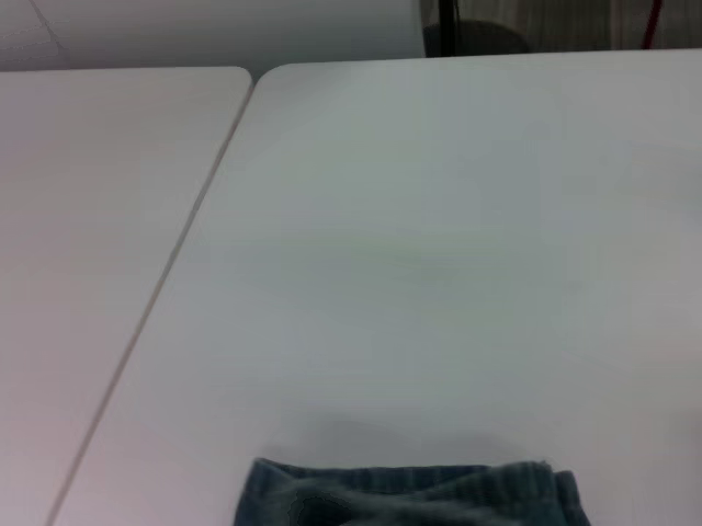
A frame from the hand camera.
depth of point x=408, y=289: 44.9 centimeters.
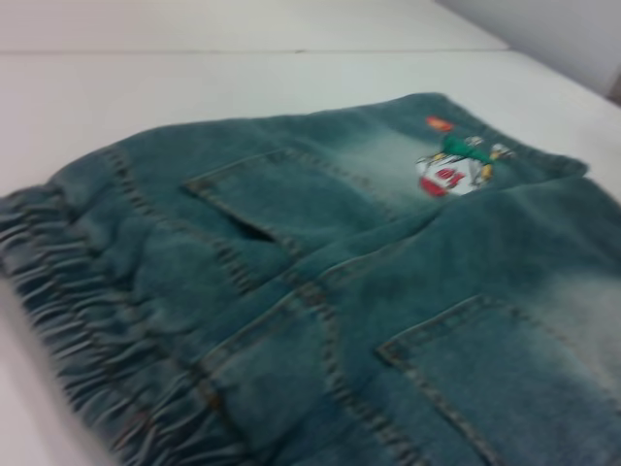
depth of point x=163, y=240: 30.4 centimeters.
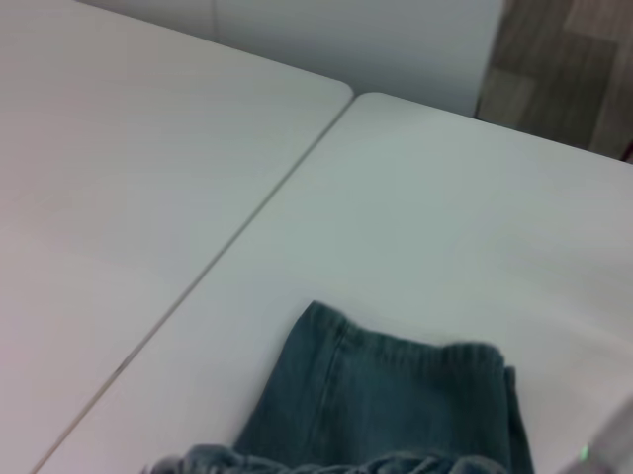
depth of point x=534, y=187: 65.8 centimeters.
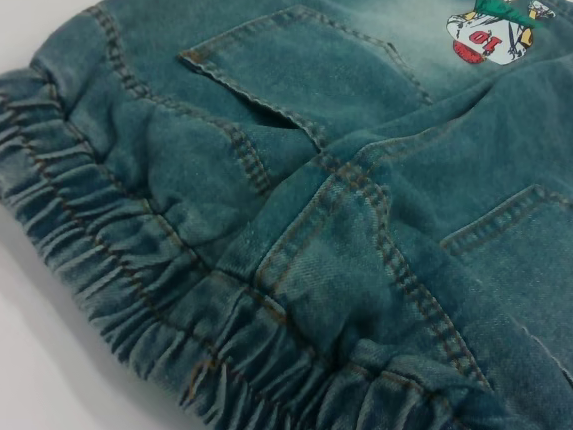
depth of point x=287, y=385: 20.0 centimeters.
